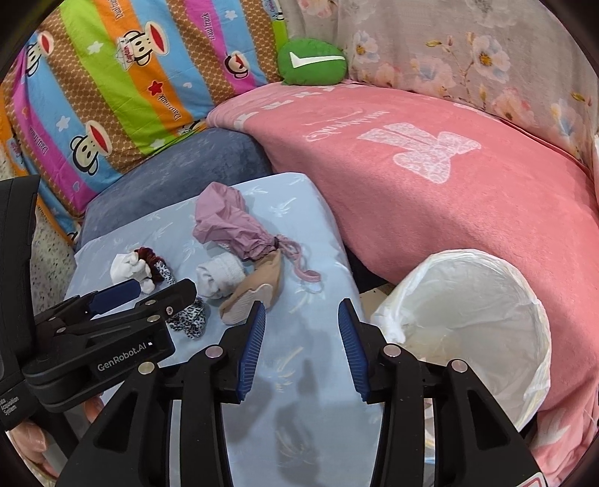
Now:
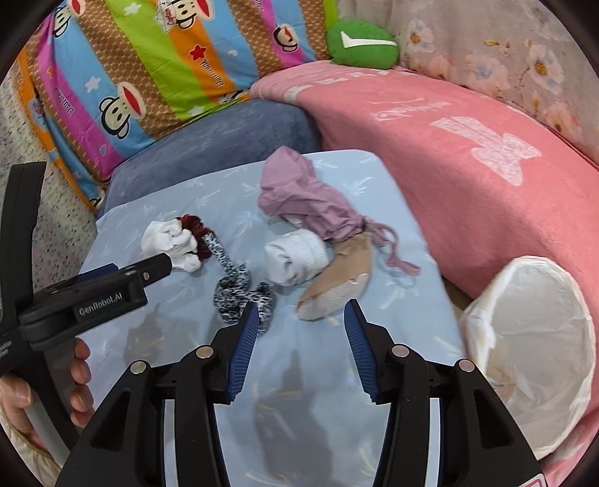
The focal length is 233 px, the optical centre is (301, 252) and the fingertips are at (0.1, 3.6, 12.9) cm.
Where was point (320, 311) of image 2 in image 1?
[237, 316]
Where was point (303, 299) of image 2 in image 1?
[223, 308]
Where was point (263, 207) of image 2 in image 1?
[196, 237]
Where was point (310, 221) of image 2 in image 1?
[233, 245]
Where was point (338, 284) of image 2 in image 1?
[243, 294]
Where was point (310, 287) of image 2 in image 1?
[229, 298]
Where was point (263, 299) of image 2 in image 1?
[196, 309]
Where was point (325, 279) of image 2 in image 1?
[238, 290]
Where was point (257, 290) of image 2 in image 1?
[194, 304]
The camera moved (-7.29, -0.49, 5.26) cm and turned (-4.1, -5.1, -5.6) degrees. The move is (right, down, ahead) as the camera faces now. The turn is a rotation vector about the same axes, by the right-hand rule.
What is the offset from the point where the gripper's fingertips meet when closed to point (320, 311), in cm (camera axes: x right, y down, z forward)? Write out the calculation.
In image 1: (237, 316)
Lens distortion: too large to triangulate
Depth: about 20.7 cm
Right of the camera: about 1.8 cm
Down from the camera: about 5.4 cm
From the fingertips = (right, down, depth) - fingertips = (1.8, 5.4, 20.7) - (0.1, 3.6, 12.9) = (1.7, 1.8, 7.8) cm
Between the fingers? no
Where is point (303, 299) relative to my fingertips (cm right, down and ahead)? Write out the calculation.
In image 1: (223, 308)
Lens distortion: too large to triangulate
Depth: about 21.0 cm
Right of the camera: about 0.2 cm
Down from the camera: about 4.4 cm
From the fingertips = (right, down, depth) - fingertips = (0.2, 4.4, 21.0) - (0.1, 3.6, 12.9) = (0.1, 0.8, 8.1) cm
Between the fingers? no
